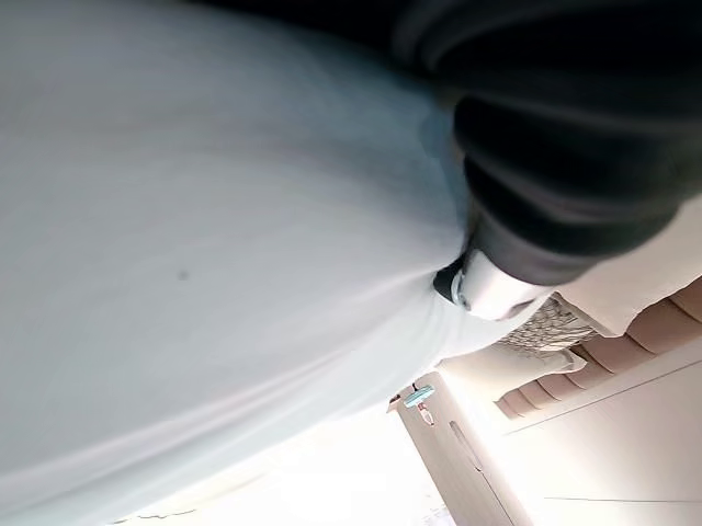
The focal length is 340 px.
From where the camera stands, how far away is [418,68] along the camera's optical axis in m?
0.11

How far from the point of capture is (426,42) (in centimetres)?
8.8

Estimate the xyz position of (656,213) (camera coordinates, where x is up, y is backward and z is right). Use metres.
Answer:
(0.019, -0.094, 0.081)

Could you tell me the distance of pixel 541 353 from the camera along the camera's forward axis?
3.199ft

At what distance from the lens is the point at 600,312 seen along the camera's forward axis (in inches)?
31.35

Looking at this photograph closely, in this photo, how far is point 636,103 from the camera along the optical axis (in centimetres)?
9.2

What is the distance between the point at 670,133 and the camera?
9.4 cm

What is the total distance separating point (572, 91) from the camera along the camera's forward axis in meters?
0.10

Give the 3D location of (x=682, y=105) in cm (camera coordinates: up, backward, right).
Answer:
(4.3, -8.2, 7.9)

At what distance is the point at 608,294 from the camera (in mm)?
760

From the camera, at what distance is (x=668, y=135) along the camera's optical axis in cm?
9.6
